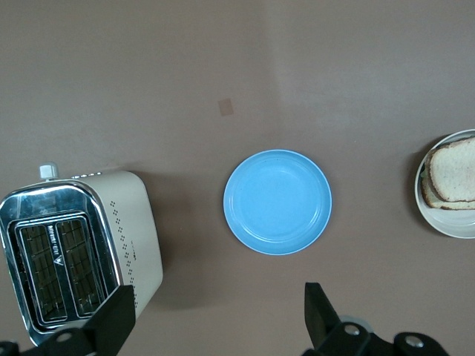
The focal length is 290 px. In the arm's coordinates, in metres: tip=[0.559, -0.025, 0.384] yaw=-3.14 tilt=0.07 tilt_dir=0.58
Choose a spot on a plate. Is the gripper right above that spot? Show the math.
Plate: at (277, 193)
Spot straight below the gripper: (246, 188)
Offset right in the image ≈ 0.060 m
Offset up in the image ≈ -0.010 m
Image right, in the arm's axes = (cos(yaw), sin(yaw)) = (cos(-3.14), sin(-3.14)) = (-1.000, -0.002)
Image up, in the arm's axes = (-sin(yaw), cos(yaw)) = (0.002, -1.000)
Move = offset right · image right + offset up · image up = 0.060 · (-1.000, -0.002) + (-0.010) · (0.002, -1.000) = (-0.060, 0.010) m
Target = tip + move = (0.559, -0.025) + (-0.060, 0.010) = (0.499, -0.015) m
Distance to move = √((-0.060)² + 0.010²) = 0.061 m
Lined up (within 0.02 m)? 0.061 ≥ 0.02, so no
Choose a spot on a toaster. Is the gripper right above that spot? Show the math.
Toaster: at (79, 239)
Spot straight below the gripper: (246, 188)
Offset right in the image ≈ -0.237 m
Offset up in the image ≈ -0.051 m
Image right, in the arm's axes = (cos(yaw), sin(yaw)) = (cos(-3.14), sin(-3.14)) = (-1.000, -0.002)
Image up, in the arm's axes = (-sin(yaw), cos(yaw)) = (0.002, -1.000)
Move = offset right · image right + offset up · image up = -0.237 · (-1.000, -0.002) + (-0.051) · (0.002, -1.000) = (0.237, 0.051) m
Target = tip + move = (0.559, -0.025) + (0.237, 0.051) = (0.796, 0.026) m
Distance to move = √(0.237² + 0.051²) = 0.242 m
Lined up (within 0.02 m)? 0.242 ≥ 0.02, so no
